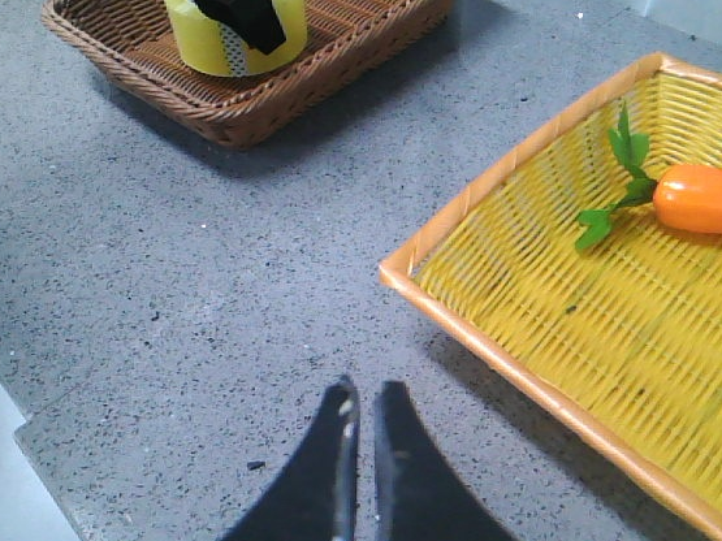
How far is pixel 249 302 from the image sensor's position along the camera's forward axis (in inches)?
15.66

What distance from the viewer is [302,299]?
39.7 cm

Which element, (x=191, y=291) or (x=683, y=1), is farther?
(x=683, y=1)

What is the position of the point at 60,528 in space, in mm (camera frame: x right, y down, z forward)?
(-146, 125, 315)

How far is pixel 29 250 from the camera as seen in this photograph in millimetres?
434

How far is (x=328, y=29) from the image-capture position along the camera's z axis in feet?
1.933

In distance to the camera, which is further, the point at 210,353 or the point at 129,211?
the point at 129,211

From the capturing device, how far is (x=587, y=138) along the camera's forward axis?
411mm

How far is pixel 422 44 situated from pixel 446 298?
331mm

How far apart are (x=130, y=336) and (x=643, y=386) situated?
0.292 m

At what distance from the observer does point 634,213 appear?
1.392 ft

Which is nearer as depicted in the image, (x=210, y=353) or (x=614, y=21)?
(x=210, y=353)

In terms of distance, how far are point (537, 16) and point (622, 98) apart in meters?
0.235

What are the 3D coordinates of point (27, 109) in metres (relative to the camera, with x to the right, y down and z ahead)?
(-0.283, -0.136, 0.541)

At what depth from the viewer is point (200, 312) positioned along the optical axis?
1.294 feet

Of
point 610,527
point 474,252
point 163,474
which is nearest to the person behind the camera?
point 610,527

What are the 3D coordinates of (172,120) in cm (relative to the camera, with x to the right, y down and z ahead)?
(-15.6, -12.4, 52.4)

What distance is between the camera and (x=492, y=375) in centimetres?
35.8

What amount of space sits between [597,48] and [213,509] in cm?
49.9

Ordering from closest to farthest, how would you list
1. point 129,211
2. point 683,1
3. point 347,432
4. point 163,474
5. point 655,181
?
point 347,432 → point 163,474 → point 655,181 → point 129,211 → point 683,1

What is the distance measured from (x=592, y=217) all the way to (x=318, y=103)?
23.7 cm

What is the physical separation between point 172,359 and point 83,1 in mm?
349

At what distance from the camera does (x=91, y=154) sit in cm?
50.0
